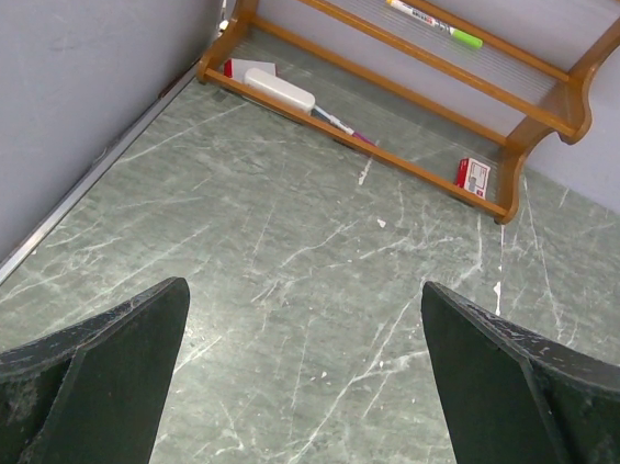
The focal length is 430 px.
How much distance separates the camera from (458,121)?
28.48 inches

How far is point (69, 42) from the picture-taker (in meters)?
0.37

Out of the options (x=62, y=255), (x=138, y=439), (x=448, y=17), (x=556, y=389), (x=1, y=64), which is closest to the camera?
(x=556, y=389)

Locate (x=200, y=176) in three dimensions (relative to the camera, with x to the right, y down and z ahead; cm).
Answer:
(-13.3, -6.8, 51.8)

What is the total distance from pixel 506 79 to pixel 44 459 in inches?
27.67

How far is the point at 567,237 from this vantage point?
26.51 inches

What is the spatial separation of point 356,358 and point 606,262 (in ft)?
1.56

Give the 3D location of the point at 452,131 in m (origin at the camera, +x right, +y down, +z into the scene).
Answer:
(0.237, -0.168, 0.717)

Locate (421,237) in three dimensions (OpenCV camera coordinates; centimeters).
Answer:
(15.0, 0.7, 57.6)

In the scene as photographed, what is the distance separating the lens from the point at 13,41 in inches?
12.38

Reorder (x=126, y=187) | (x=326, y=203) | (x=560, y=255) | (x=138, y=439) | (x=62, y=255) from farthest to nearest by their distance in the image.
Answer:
1. (x=560, y=255)
2. (x=326, y=203)
3. (x=126, y=187)
4. (x=62, y=255)
5. (x=138, y=439)

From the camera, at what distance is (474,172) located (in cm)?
64.6

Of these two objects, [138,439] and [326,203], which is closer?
[138,439]

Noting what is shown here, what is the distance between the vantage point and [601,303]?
617 mm

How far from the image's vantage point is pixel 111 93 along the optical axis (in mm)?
469

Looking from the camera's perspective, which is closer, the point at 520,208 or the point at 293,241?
the point at 293,241

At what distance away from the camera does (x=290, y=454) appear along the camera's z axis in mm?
382

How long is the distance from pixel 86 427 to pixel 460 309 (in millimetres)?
92

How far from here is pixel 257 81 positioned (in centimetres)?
58.8

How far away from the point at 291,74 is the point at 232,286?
1.236 feet

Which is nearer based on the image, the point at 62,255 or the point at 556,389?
the point at 556,389

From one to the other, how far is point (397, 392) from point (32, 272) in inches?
14.93

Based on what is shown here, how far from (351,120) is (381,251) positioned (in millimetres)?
229
